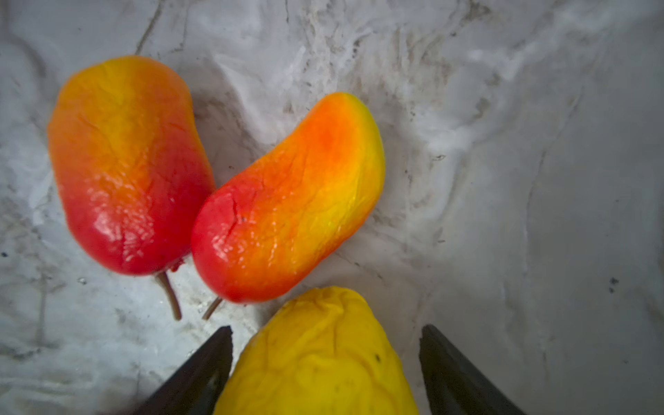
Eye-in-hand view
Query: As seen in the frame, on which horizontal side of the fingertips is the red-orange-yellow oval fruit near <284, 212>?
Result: Left.
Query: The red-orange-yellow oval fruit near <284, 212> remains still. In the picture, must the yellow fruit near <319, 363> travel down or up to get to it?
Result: Up.
